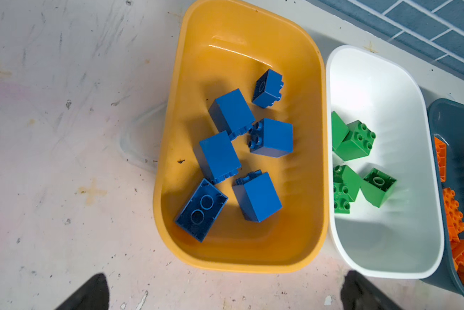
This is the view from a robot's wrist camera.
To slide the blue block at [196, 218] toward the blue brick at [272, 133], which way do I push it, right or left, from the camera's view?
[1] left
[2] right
[2]

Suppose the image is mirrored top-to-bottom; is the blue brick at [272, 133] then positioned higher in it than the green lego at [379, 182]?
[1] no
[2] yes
[1]

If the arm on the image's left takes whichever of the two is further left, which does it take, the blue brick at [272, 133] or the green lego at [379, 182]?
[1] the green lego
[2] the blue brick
[2]

